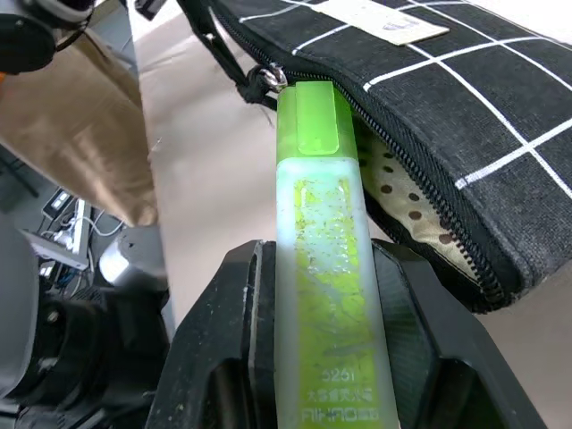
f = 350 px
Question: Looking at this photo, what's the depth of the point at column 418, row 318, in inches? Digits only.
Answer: 2.5

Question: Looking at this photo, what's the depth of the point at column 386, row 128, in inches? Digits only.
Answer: 4.0

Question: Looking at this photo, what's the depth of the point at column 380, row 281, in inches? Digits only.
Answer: 3.2

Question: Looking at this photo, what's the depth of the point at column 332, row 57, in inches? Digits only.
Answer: 4.6

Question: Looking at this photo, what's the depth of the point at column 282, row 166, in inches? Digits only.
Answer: 3.8

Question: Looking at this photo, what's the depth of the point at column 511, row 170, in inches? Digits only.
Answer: 3.6

